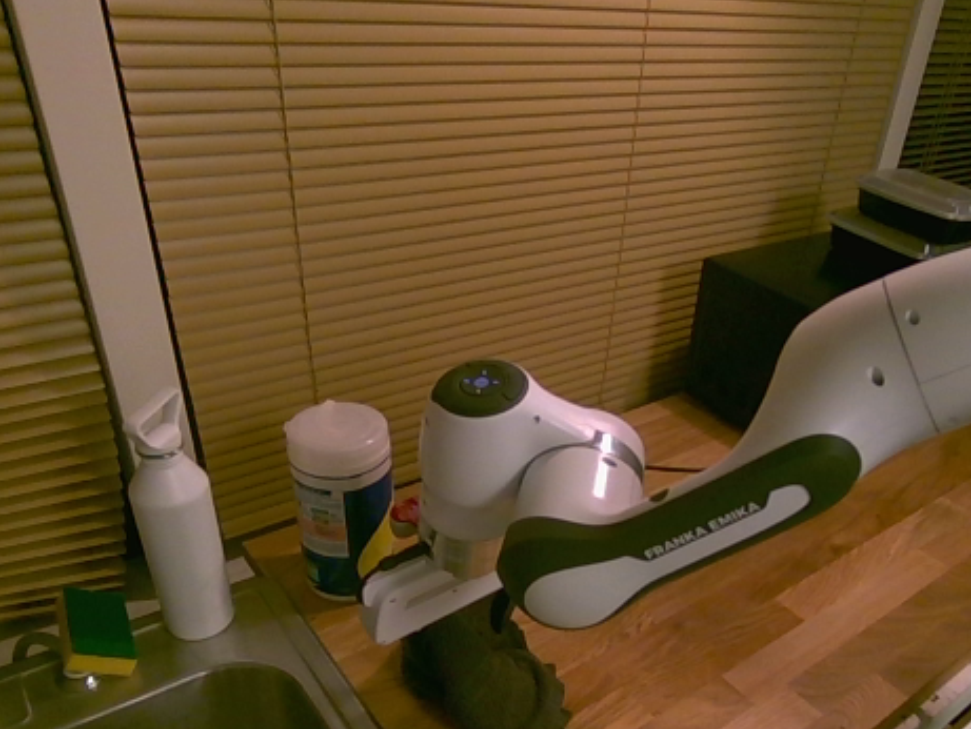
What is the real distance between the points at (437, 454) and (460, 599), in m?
0.190
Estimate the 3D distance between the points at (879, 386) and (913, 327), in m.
0.039
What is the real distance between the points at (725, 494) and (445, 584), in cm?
30.5
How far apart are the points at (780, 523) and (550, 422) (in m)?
0.183
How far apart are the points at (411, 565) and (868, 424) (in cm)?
38.4
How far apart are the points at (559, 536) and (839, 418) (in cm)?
19.5
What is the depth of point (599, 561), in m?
0.559
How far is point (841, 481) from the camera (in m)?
0.525
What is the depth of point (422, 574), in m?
0.705
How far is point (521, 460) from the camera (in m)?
0.632
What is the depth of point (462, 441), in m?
0.604
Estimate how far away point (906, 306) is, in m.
0.510
